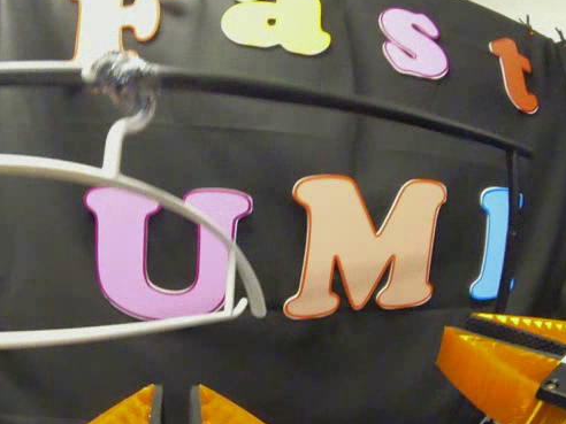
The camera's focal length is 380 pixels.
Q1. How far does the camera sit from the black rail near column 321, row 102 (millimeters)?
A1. approx. 265 millimeters

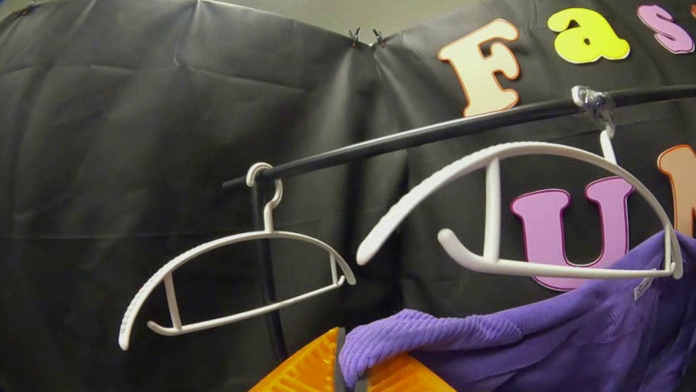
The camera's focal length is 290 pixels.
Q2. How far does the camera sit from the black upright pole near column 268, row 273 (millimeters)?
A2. approx. 302 millimeters

